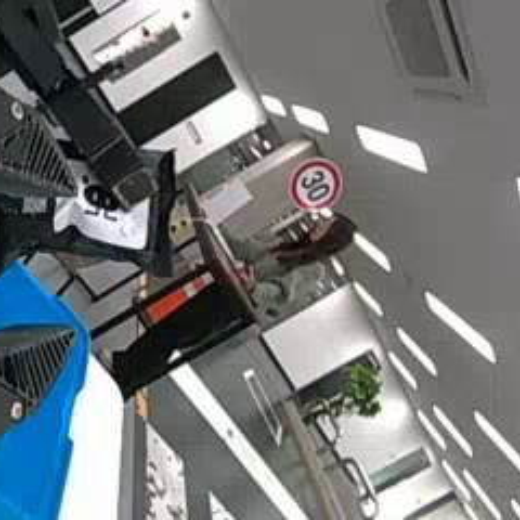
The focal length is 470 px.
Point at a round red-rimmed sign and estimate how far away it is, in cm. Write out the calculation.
Location: (315, 187)
Endpoints: (291, 184), (341, 184)
Span in the image = 341 − 291 = 50 px
Physical span ≈ 41.6 cm
Distance from the camera = focal length × physical span / span in the image = 470 × 41.6 / 50 = 391.0 cm
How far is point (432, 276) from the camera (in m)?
5.28
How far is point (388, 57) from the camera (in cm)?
362.5
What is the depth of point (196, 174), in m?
8.39
